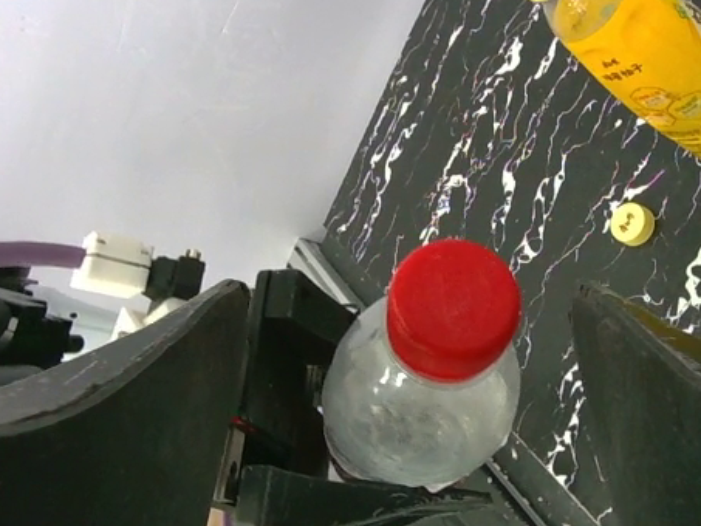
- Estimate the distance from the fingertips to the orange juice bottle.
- 8.5 inches
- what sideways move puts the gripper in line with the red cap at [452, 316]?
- Right by 0.4 inches
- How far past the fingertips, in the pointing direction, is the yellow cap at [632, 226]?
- 7.7 inches
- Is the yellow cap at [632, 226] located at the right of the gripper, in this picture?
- Yep
